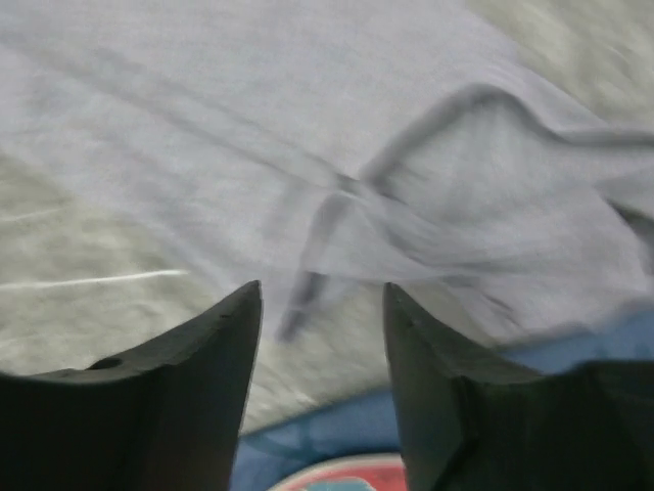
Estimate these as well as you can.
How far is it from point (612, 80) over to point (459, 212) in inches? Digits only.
3.7
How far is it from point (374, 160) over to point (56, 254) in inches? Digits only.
7.3
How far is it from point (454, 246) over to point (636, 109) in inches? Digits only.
4.3
